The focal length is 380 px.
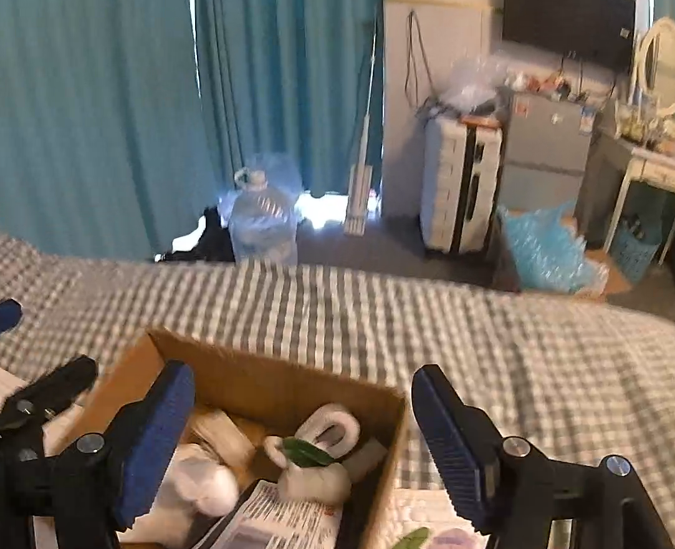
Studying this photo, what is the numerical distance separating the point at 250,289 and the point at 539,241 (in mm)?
1134

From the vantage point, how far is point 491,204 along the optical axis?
4.915 feet

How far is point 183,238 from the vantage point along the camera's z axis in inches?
68.29

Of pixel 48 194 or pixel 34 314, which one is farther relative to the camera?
pixel 48 194

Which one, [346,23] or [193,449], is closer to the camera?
[193,449]

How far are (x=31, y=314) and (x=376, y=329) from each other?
0.49 m

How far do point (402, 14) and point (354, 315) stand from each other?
162.7cm

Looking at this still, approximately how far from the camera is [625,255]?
4.709ft

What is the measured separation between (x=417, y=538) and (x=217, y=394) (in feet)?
0.71

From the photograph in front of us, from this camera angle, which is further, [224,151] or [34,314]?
[224,151]

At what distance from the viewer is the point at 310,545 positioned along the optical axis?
0.18m

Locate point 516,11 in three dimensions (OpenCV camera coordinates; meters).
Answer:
(0.832, -1.152, 1.282)

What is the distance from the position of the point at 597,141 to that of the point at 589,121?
35.1 cm

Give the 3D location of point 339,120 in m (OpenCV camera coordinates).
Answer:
(0.023, -0.777, 1.847)

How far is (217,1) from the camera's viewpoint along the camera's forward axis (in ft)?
4.91

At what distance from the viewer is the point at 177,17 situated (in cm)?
137.8

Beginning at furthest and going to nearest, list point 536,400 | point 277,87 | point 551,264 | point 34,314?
point 277,87 > point 551,264 > point 34,314 > point 536,400

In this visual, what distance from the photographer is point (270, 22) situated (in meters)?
1.60

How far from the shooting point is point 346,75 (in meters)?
1.72

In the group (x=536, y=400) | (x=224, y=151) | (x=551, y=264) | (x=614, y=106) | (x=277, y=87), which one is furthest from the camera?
(x=224, y=151)

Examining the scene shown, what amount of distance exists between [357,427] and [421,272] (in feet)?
4.67

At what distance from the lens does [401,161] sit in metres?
1.87

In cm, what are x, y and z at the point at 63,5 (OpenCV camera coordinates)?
(-84.3, -85.8, 75.1)
